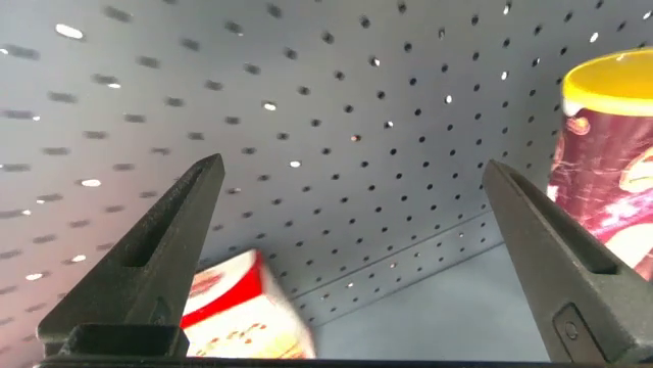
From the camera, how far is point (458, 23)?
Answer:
Around 22.9 cm.
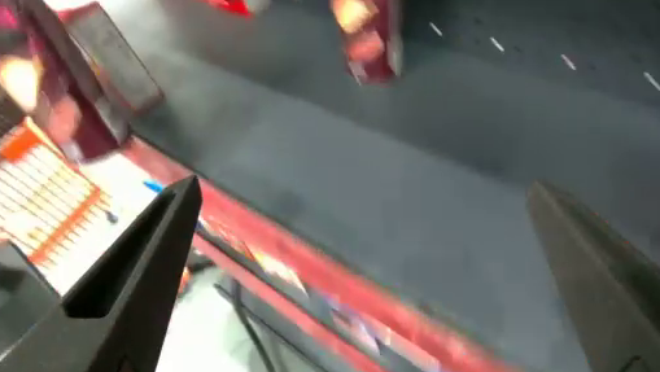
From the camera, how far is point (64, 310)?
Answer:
Around 7.6 cm.
